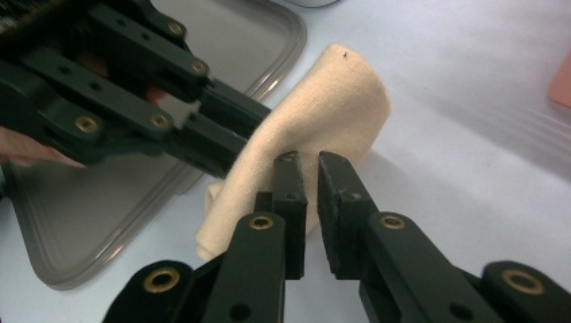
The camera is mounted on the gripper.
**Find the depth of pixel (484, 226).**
Close to 11.9 cm.

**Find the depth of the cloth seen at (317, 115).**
Close to 8.8 cm.

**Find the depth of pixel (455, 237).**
Close to 12.0 cm.

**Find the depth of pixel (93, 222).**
Close to 18.7 cm.

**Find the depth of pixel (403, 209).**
Close to 13.1 cm.

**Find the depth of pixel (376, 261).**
Close to 6.1 cm.

